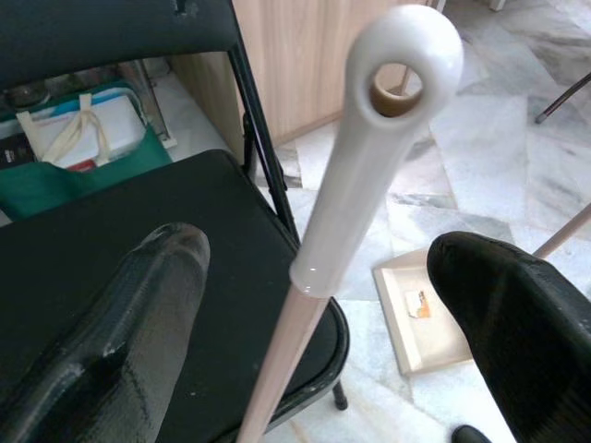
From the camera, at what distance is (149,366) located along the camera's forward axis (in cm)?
6.6

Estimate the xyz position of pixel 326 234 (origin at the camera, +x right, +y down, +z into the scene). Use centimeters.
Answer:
(0.9, 0.4, 12.4)

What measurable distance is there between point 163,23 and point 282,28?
478 millimetres

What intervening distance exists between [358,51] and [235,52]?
1.329 ft

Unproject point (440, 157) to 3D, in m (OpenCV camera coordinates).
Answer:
(0.434, -0.203, 1.139)

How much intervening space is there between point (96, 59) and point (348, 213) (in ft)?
1.24

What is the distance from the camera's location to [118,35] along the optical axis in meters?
0.37

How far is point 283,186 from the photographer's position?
1.715ft

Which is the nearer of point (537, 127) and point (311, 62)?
point (311, 62)

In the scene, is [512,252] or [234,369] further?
[234,369]

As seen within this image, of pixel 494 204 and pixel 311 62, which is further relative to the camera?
pixel 494 204

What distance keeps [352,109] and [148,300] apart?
0.193 feet

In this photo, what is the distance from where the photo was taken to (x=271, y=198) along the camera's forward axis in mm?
531

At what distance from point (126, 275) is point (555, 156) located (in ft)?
4.62

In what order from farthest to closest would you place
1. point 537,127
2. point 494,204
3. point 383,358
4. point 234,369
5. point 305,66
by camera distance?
point 537,127 > point 494,204 > point 305,66 > point 383,358 > point 234,369

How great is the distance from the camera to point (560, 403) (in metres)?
0.06

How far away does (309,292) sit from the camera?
0.15 metres

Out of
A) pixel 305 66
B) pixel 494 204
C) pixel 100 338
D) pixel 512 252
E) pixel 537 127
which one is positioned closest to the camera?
pixel 100 338

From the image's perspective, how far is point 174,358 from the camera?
78 mm

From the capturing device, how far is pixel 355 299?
0.87 metres

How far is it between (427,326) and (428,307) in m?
0.04

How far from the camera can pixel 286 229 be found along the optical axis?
1.767 ft

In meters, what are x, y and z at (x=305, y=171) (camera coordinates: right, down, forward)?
(0.018, -0.151, 1.081)
